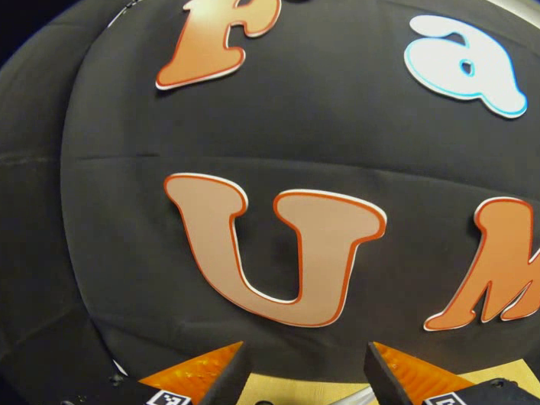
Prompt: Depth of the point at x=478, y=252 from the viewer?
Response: 28.3 centimeters

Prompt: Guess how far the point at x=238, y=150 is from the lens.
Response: 35.9 centimeters

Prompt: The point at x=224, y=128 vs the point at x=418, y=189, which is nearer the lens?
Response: the point at x=418, y=189

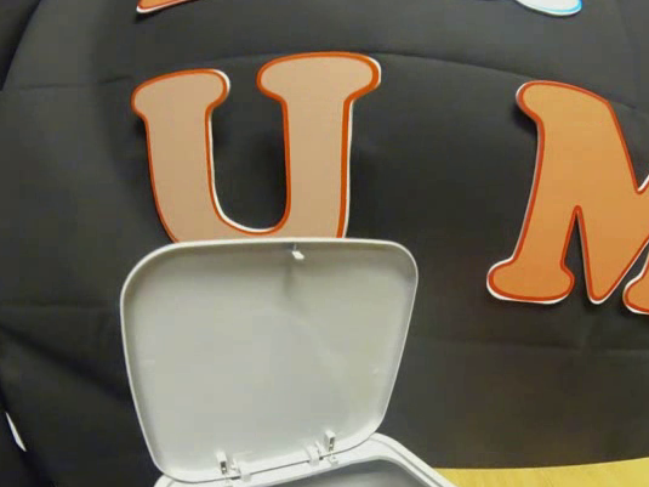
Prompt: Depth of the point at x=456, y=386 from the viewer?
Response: 50.6 centimeters

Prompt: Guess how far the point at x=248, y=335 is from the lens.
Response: 24.4 centimeters

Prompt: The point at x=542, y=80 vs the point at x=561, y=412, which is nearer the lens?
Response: the point at x=542, y=80

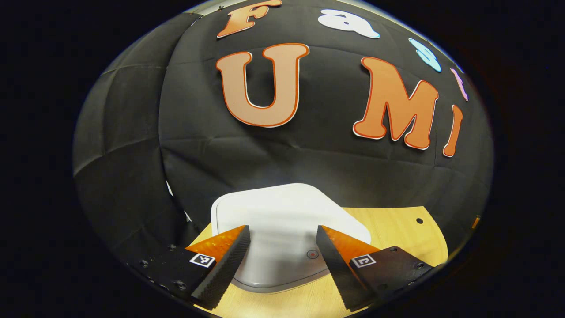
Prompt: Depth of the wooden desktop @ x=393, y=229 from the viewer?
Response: 44.2 centimeters

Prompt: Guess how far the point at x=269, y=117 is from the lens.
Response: 42.8 centimeters

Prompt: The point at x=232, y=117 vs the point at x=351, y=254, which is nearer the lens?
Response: the point at x=351, y=254

